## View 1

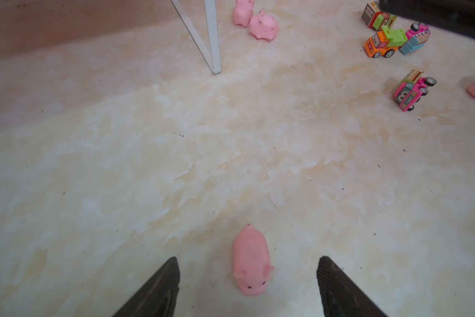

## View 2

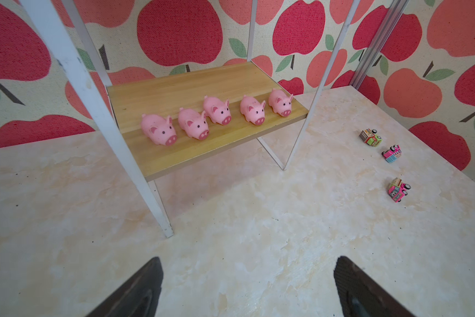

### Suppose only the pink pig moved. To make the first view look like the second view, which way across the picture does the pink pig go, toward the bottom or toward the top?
toward the top

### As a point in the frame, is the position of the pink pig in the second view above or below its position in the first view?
above

